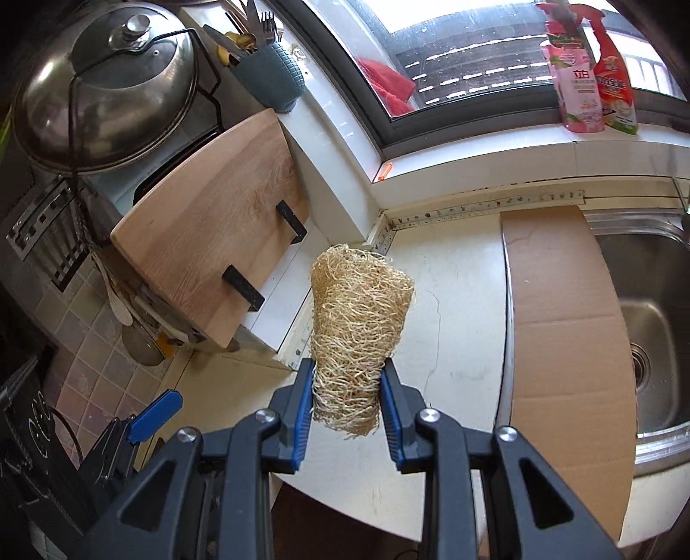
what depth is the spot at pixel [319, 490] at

In this image, the depth of the spot at pixel [319, 490] is roughly 28.2cm.

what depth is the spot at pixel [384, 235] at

In this image, the depth of the spot at pixel [384, 235] is roughly 55.5cm.

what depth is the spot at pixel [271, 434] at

In this image, the depth of the spot at pixel [271, 434] is roughly 7.4cm.

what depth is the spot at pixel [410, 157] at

In this image, the depth of the spot at pixel [410, 157] is roughly 51.9cm.

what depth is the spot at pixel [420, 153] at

In this image, the depth of the spot at pixel [420, 153] is roughly 50.8cm.

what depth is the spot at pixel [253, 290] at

In this image, the depth of the spot at pixel [253, 290] is roughly 35.9cm.

